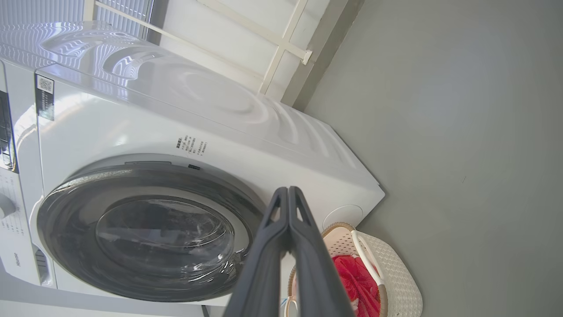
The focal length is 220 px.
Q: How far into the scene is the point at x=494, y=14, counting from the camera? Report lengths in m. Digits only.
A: 0.405
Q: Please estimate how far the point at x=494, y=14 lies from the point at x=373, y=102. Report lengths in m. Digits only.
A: 0.318
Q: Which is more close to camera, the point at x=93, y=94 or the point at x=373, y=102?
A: point at x=93, y=94
